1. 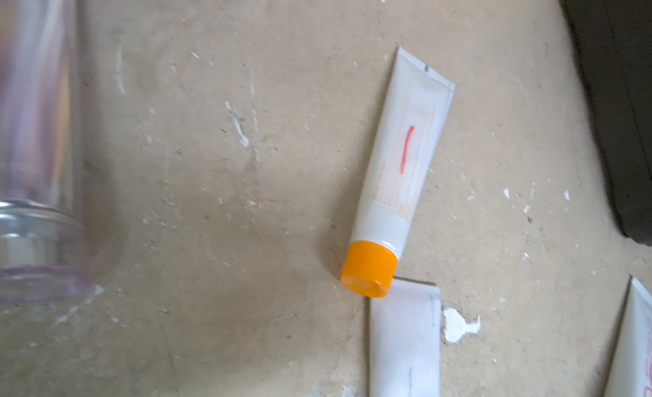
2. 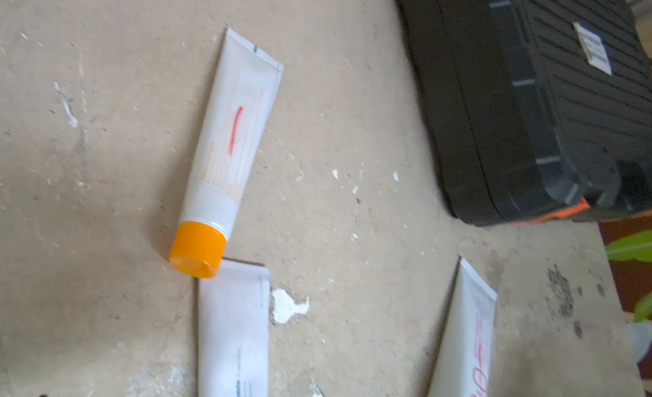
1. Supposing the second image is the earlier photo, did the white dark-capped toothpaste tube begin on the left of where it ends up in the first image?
yes
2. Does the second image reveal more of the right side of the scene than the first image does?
yes
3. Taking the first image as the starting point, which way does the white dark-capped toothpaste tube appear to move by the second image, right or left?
left
